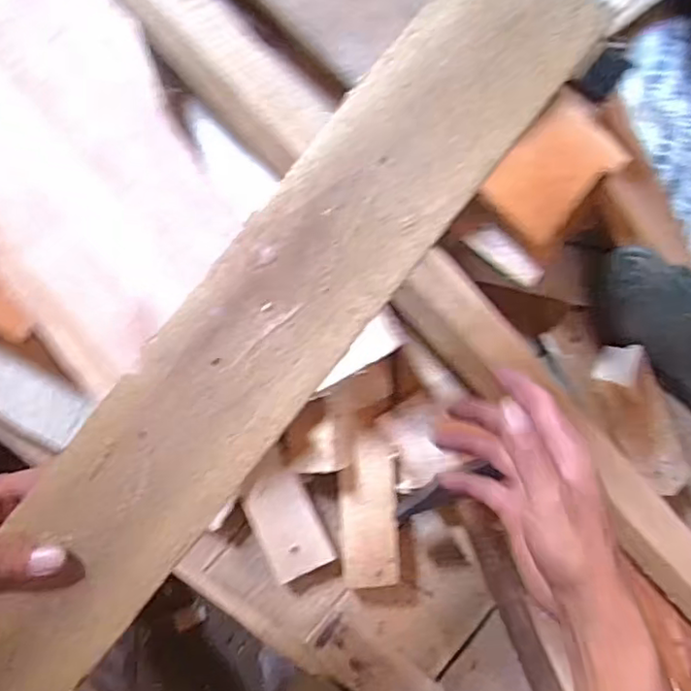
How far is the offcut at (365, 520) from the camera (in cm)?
64.6
